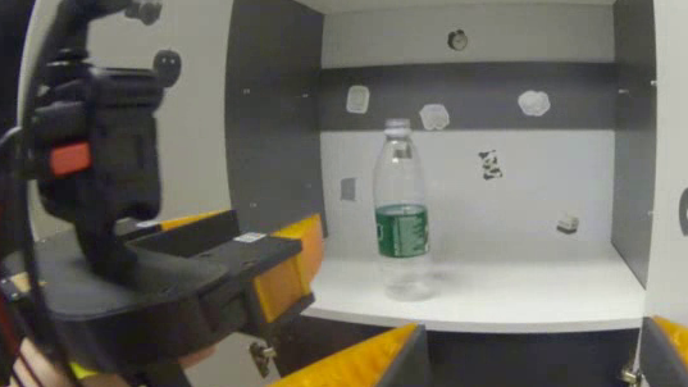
Input: Does the camera see the spot at (682, 209) at a greater distance than the spot at (589, 236)? Write 1 for yes and 0 for no.
Output: 0
Input: Out of the spot at (258, 118) and the spot at (445, 190), which is closer in?
Output: spot at (258, 118)
Input: Estimate how far from the lens the spot at (268, 149) is. Answer in centimetres. Round it. Just the number.
Output: 57
Input: How far off is the spot at (589, 340) from whoever took this picture, in centimetres? Round it. Just the number.
Output: 59
Input: In this picture, how far from the camera is the spot at (369, 145), in centimetres? Round it. Just the number.
Output: 69
Input: Say how far the spot at (589, 236) is from the spot at (445, 190). Answer in centimetres. Round it. Just the number.
Output: 26
